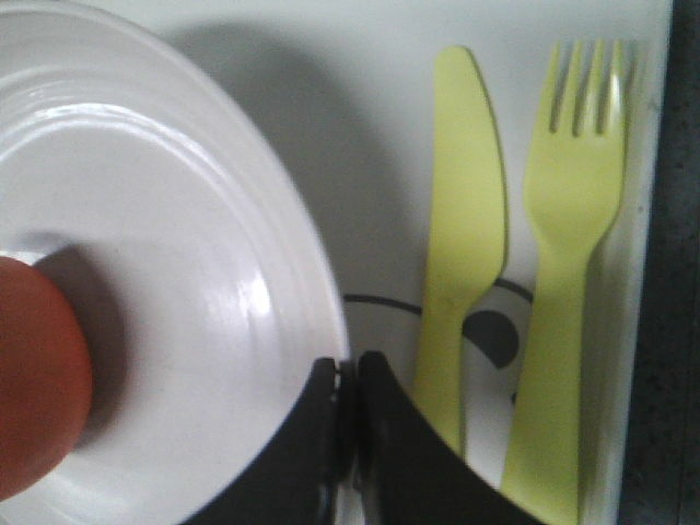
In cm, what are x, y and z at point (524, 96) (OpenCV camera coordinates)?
(5.3, -4.6, 16.2)

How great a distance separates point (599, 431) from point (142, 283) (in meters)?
0.135

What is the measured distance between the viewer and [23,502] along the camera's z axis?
180 millimetres

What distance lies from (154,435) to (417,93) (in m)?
0.134

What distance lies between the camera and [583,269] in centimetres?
14.7

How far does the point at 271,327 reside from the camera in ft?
0.487

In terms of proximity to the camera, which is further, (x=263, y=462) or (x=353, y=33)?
(x=353, y=33)

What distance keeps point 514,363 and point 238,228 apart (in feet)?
0.284

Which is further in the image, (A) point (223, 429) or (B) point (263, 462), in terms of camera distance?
(A) point (223, 429)

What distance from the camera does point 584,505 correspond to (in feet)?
0.463

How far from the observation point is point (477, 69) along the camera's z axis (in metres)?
0.166

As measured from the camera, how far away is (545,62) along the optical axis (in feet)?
0.522

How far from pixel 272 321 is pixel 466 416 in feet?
0.208

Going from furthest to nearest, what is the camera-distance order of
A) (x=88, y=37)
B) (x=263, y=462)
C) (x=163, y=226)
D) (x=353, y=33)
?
(x=353, y=33) → (x=163, y=226) → (x=88, y=37) → (x=263, y=462)

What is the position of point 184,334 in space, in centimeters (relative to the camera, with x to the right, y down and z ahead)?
(-4.8, 2.5, 16.0)

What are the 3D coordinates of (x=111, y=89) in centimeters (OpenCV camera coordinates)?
(-6.5, -4.4, 14.9)

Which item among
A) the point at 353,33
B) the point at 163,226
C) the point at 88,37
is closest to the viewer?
the point at 88,37

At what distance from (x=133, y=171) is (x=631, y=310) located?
0.466 ft

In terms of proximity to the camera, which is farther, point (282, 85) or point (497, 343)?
point (282, 85)

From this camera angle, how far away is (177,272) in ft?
0.520

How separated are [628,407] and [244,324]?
0.108m

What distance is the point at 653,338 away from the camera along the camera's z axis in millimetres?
148

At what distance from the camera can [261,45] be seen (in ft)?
0.648
